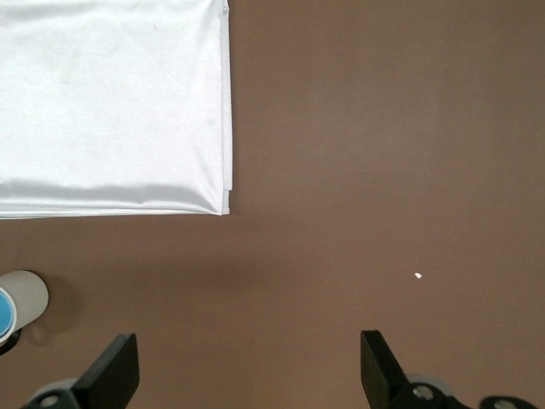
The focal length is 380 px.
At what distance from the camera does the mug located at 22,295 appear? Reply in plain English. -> 22 inches, roughly.
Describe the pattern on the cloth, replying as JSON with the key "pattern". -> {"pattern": "plain"}
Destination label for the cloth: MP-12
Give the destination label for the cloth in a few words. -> Label MP-12
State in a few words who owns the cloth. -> Can't tell from the photo
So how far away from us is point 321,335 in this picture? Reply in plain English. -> 24 inches.
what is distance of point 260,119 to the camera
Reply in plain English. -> It's about 23 inches away.
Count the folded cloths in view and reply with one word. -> One
